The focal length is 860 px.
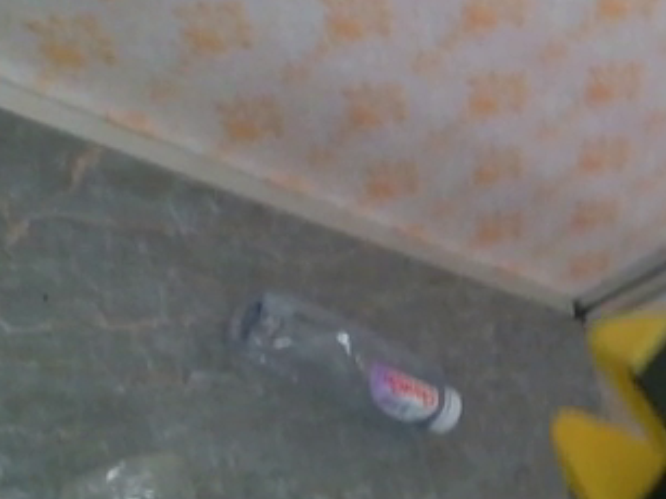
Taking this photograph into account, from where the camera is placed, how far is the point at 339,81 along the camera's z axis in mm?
619

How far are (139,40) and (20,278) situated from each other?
6.92 inches

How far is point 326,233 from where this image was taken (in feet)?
2.283

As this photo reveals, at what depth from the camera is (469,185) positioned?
2.453 feet

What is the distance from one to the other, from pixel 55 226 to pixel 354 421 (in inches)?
9.67

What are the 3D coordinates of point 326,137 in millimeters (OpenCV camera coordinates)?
(-5, -89, 671)

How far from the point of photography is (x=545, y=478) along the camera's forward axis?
2.390 ft

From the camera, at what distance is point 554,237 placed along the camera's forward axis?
0.836m

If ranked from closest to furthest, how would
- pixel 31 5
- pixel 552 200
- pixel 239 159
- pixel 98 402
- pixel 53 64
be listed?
pixel 98 402, pixel 31 5, pixel 53 64, pixel 239 159, pixel 552 200

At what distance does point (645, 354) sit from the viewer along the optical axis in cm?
33.3

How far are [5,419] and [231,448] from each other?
13.9 cm

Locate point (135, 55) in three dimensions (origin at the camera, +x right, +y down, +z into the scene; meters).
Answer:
(-0.133, -0.132, 0.576)

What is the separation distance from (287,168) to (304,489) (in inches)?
10.20

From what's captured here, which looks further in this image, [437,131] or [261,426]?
[437,131]

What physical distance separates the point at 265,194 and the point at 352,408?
0.603ft

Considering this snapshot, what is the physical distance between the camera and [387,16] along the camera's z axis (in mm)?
569

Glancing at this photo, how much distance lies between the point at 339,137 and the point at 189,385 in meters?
0.235

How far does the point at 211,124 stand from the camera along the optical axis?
0.642 metres

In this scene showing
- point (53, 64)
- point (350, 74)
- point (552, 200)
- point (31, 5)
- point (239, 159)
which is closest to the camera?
point (31, 5)

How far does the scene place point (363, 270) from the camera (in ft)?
2.310

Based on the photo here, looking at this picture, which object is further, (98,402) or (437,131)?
(437,131)

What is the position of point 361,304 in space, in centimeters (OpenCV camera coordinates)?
(2.3, 4.3, 68.1)

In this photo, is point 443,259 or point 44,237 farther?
point 443,259
